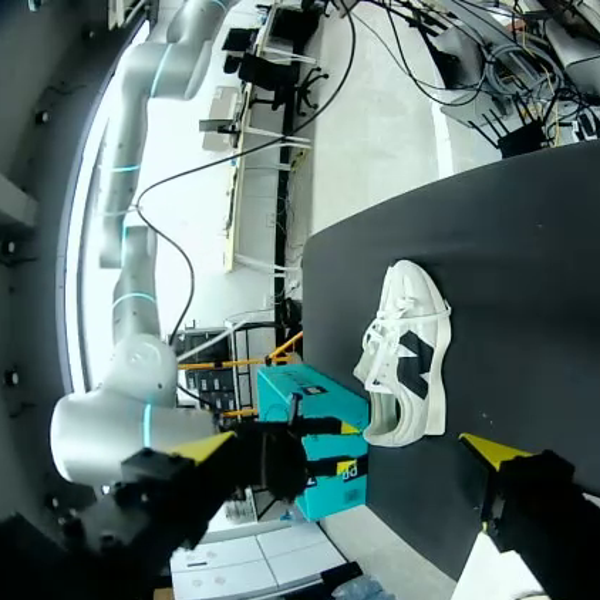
**Question:** How broad is the shoe seen at (408,337) in cm? Just the number.
**Answer:** 12.2

**Question:** The shoe seen at (408,337), length end to end in cm? Just the number.
**Answer:** 27.8

**Question:** Which is farther away in this picture, the teal box seen at (326,398) or the shoe seen at (408,337)?
**Answer:** teal box

